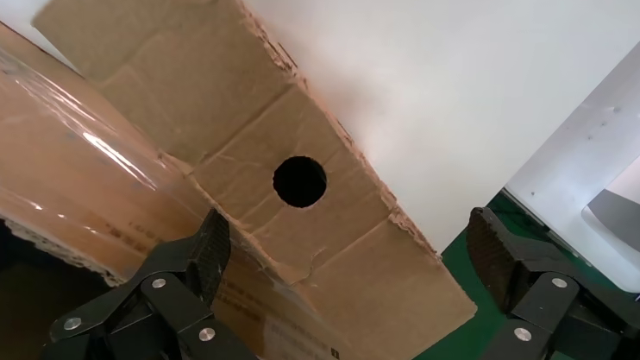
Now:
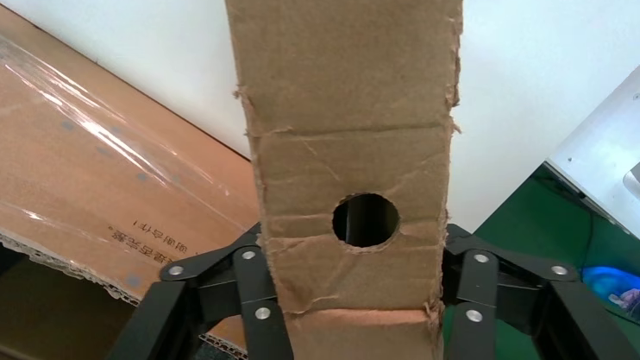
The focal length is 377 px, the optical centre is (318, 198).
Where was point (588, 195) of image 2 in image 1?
[552, 228]
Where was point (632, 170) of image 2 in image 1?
[589, 205]
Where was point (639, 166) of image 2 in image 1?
[595, 201]
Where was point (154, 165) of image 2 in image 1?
[148, 176]
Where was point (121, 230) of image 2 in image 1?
[117, 228]
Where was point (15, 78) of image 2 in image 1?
[24, 92]
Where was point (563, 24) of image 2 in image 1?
[514, 68]
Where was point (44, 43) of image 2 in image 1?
[49, 64]
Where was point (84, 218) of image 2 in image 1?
[85, 216]
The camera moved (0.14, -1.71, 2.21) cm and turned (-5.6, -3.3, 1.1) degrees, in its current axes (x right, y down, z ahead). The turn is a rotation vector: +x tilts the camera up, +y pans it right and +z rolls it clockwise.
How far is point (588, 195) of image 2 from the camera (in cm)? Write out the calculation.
Same point in image 1: (552, 228)
Lens distortion: small
Without the rotation = (552, 228) rotated by (5.6, 3.3, -1.1) degrees = (583, 187)
Shift in y = 187 - 195 = -8 px, too small to triangulate
Estimated depth ≈ 75.6 cm
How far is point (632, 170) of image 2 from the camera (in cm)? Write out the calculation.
Same point in image 1: (589, 205)
Lens distortion: small
Without the rotation = (589, 205) rotated by (5.6, 3.3, -1.1) degrees = (624, 162)
Shift in x = 624 - 632 = -8 px, too small to triangulate
Estimated depth ≈ 72.7 cm
